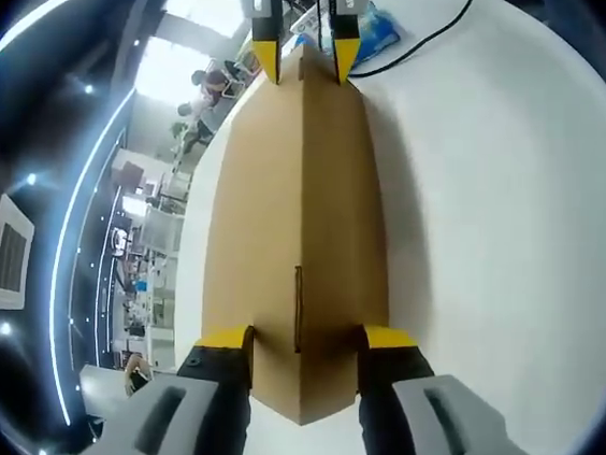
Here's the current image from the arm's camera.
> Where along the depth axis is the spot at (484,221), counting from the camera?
11.5 cm
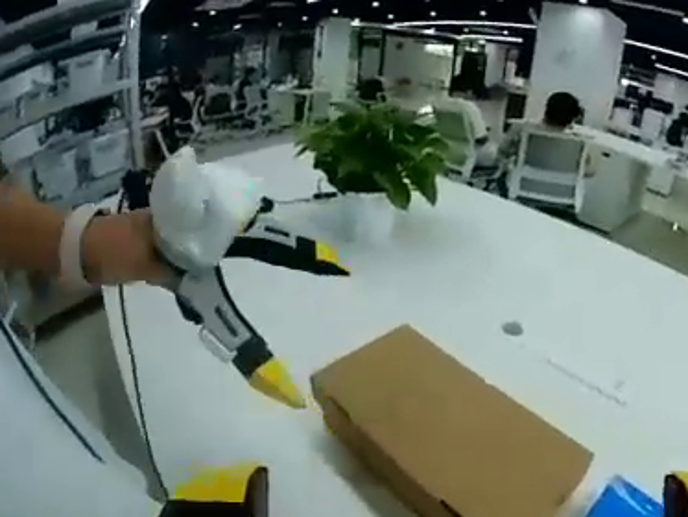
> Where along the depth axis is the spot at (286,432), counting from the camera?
47.6 cm
